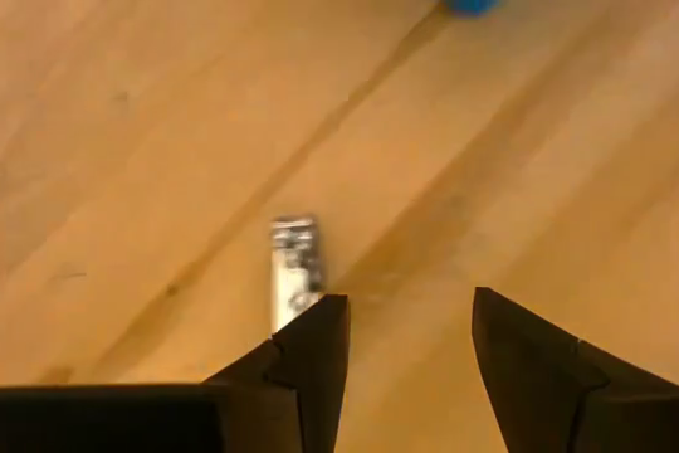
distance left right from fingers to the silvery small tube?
41 mm to the left
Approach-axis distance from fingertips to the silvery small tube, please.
around 54 mm
